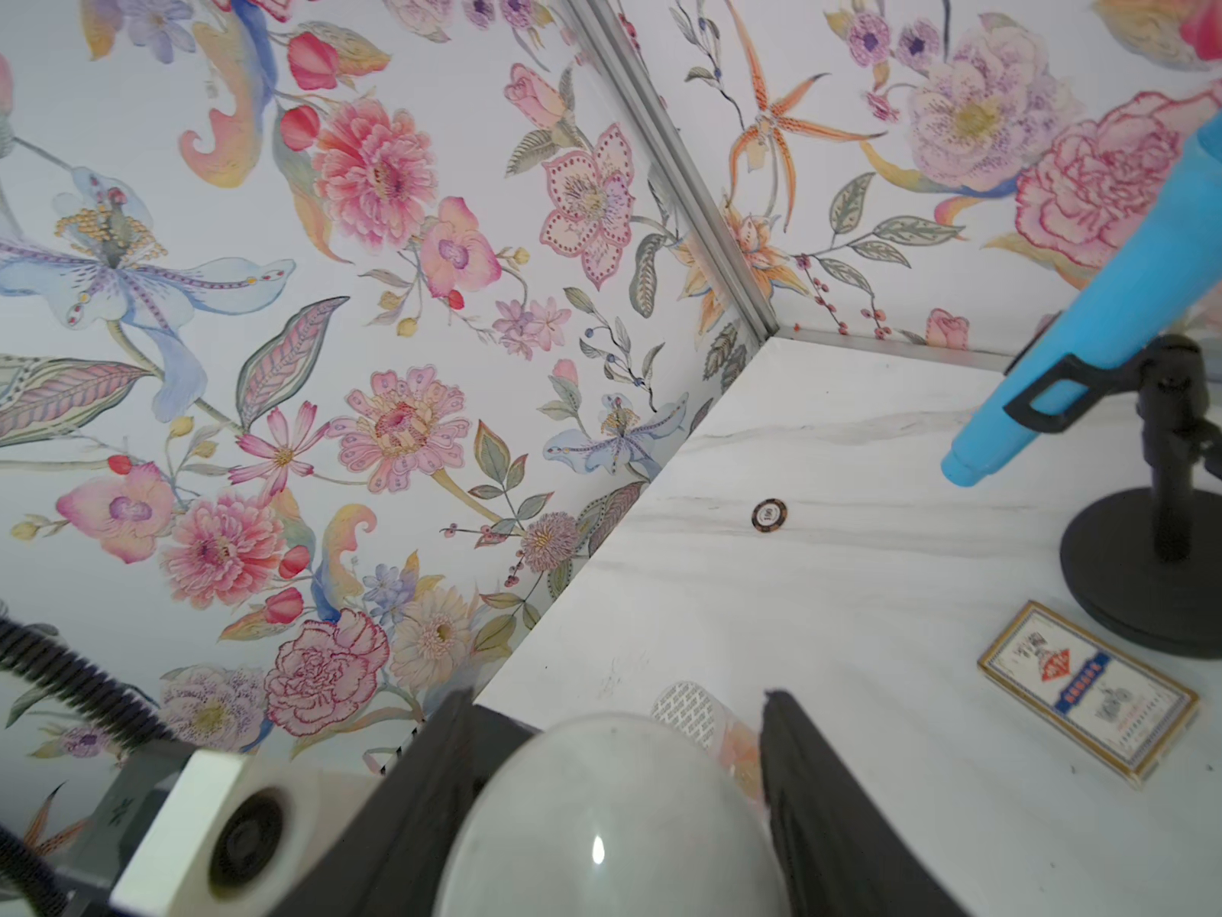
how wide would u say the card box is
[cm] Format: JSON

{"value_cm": 5.8}

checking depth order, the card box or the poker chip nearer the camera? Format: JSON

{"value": "card box"}

